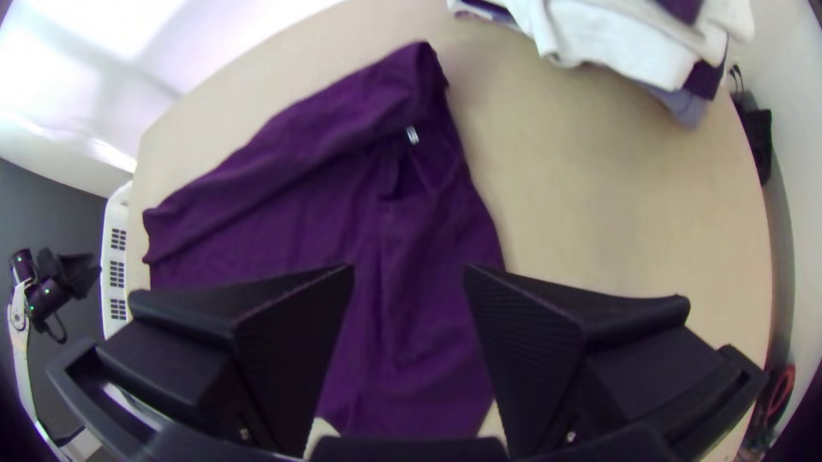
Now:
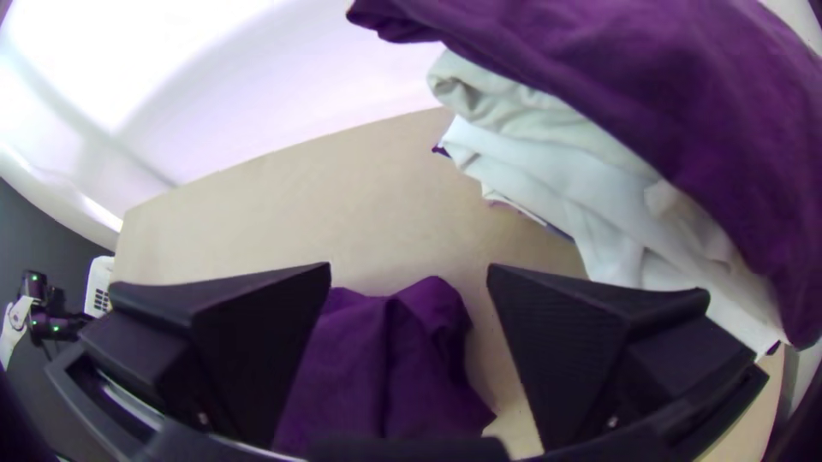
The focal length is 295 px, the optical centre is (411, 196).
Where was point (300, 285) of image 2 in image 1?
on the gripper
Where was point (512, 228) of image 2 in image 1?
[474, 31]
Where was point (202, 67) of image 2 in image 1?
out of view
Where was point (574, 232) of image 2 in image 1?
[505, 2]
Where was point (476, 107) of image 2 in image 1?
out of view
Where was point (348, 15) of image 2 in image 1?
out of view
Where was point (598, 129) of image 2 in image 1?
out of view
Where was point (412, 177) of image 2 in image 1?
[401, 15]
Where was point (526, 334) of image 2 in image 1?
on the gripper
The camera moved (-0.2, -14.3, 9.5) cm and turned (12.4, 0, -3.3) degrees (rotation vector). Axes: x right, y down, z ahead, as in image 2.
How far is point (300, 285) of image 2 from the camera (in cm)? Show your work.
Match in image 1: it moves with the camera, so can't triangulate
Estimated depth ≈ 8.2 cm
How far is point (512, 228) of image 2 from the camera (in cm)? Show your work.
Match in image 1: (474, 31)
Lens distortion: too large to triangulate
Estimated depth ≈ 23.0 cm
